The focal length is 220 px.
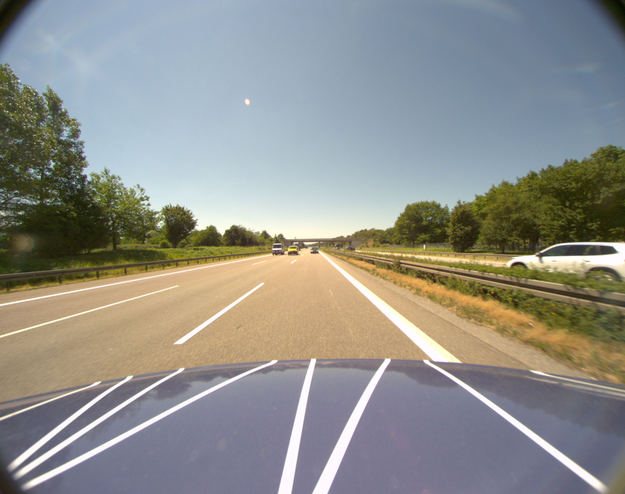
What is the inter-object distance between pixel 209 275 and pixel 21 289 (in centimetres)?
839

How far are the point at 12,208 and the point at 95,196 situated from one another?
17.2 feet

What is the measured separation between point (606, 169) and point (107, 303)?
37.2 metres

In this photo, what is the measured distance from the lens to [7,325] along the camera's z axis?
17.8 ft

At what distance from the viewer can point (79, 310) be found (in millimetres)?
6536

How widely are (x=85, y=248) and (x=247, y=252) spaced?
32716mm

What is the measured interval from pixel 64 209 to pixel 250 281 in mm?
17775

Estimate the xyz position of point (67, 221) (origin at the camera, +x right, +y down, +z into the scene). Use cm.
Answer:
(-1880, -216, 1672)

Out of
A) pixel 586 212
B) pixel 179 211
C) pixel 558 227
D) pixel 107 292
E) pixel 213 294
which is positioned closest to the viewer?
pixel 213 294

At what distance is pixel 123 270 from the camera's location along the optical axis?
17.6m

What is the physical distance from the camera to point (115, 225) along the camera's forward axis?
24.4 metres

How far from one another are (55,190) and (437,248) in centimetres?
6429

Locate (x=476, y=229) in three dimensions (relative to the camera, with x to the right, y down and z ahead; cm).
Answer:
(2734, -338, 3678)

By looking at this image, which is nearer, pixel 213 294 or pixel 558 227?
pixel 213 294

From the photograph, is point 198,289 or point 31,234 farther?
point 31,234

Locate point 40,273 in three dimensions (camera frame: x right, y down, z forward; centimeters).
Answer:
(-1577, 136, 1267)

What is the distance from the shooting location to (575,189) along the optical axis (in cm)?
2115

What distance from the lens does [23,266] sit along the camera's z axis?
41.9 ft

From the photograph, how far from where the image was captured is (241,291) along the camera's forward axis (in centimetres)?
843

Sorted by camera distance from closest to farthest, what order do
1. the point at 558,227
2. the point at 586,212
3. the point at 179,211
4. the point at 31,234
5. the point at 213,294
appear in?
the point at 213,294 → the point at 31,234 → the point at 586,212 → the point at 558,227 → the point at 179,211

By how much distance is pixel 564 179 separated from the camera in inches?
886

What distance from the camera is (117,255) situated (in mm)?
20265

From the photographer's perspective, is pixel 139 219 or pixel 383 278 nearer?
pixel 383 278
